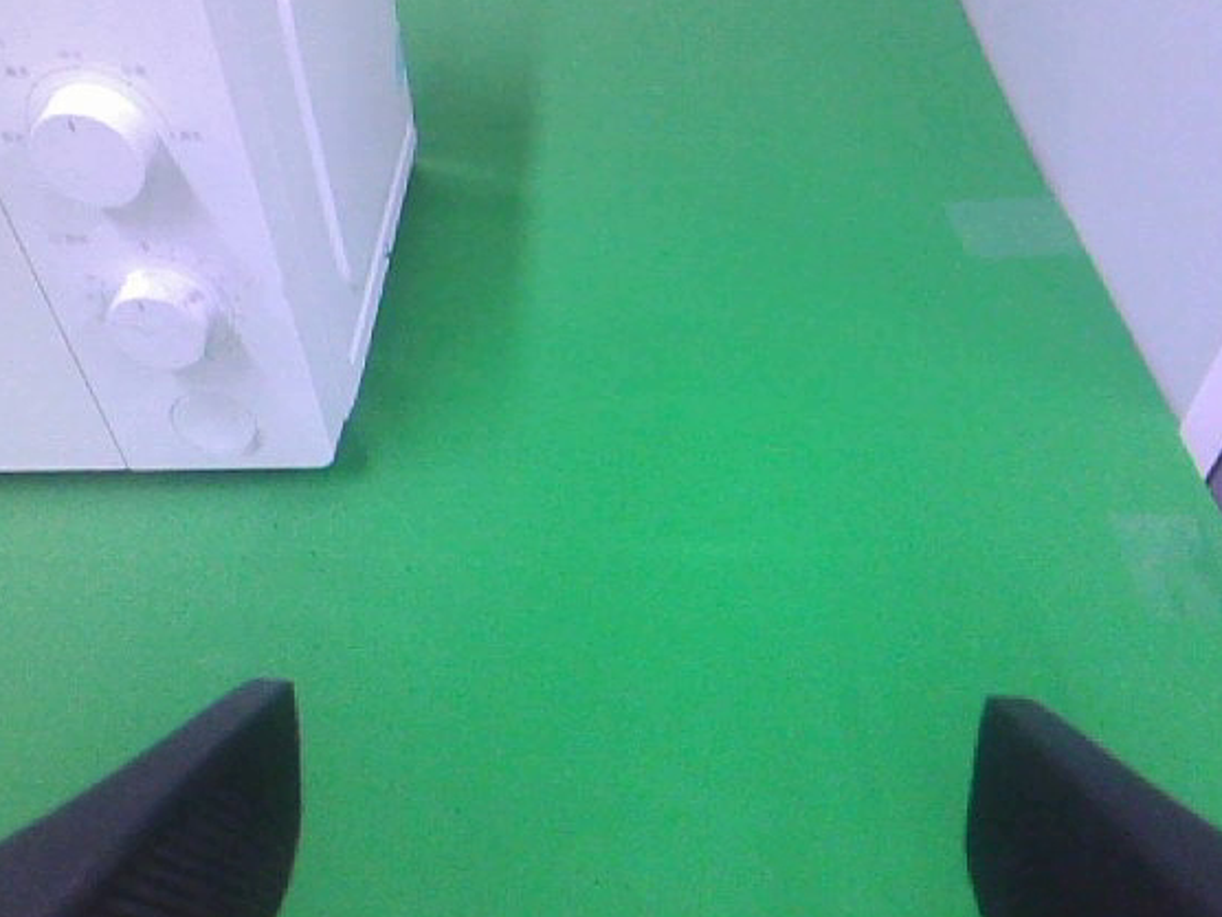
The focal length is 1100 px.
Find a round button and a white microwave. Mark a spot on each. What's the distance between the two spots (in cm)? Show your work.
Round button: pixel (91, 139), depth ≈ 36.1 cm
White microwave: pixel (179, 166), depth ≈ 38.7 cm
Offset across the image ≈ 1.7 cm
Depth offset = 38.7 − 36.1 = 2.6 cm
Straight-line distance = √(offset across the image² + depth offset²) = √(1.7² + 2.6²) = 3.1 cm
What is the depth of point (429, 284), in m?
0.618
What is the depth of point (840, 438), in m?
0.547
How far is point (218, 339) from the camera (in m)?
0.443
